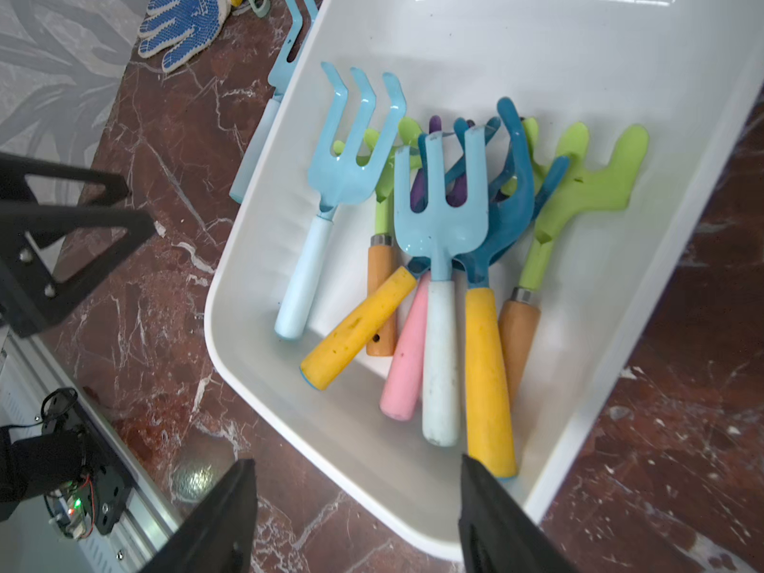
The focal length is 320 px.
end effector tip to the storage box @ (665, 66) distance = 0.282 m
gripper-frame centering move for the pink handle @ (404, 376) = right: 0.034 m and down: 0.065 m
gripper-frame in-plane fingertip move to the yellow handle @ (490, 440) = right: 0.075 m and down: 0.062 m
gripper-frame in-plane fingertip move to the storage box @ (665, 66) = right: 0.191 m and up: 0.114 m
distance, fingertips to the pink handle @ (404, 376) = 0.136 m
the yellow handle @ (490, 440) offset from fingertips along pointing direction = 0.063 m
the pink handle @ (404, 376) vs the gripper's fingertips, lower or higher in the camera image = higher
